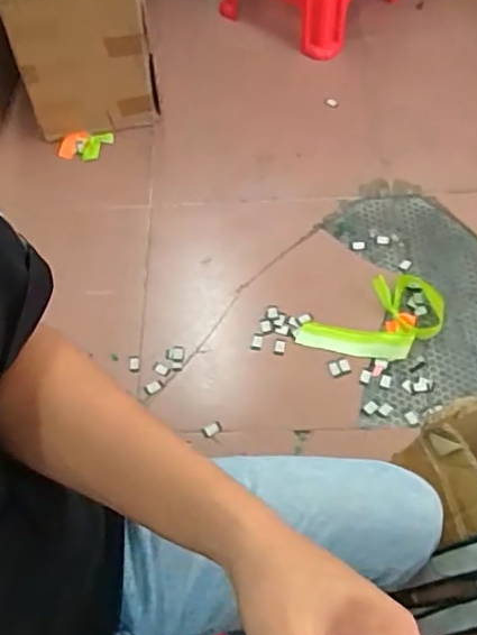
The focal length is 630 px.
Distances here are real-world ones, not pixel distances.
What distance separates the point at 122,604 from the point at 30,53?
1.336 meters

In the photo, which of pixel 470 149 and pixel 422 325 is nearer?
pixel 422 325

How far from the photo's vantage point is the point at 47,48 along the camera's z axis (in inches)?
56.61

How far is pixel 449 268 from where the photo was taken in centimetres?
144.4

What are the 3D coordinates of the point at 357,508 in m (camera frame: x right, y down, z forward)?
(0.118, 0.191, 0.635)

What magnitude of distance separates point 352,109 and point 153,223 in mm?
623

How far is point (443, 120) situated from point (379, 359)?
2.371 ft

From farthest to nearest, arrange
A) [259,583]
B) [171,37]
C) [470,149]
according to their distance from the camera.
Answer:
[171,37] > [470,149] > [259,583]

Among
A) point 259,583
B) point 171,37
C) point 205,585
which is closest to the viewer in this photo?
point 259,583

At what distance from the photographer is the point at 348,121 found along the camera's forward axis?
165.5cm

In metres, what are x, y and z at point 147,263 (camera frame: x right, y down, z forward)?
(-0.210, -0.126, 1.436)

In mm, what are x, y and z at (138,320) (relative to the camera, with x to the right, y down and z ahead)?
(-221, 5, 1378)

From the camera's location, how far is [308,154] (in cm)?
159.5

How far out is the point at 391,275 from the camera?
1421mm

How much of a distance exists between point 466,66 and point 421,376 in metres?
0.953

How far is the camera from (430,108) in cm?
167.7

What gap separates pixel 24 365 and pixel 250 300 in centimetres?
98.4

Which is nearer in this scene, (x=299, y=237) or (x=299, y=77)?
(x=299, y=237)

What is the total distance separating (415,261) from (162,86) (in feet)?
2.688

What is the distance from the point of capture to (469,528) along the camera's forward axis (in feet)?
2.396

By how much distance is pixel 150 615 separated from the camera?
48.1cm

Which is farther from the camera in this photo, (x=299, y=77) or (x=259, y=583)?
(x=299, y=77)

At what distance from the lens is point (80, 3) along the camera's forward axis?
1.397 meters
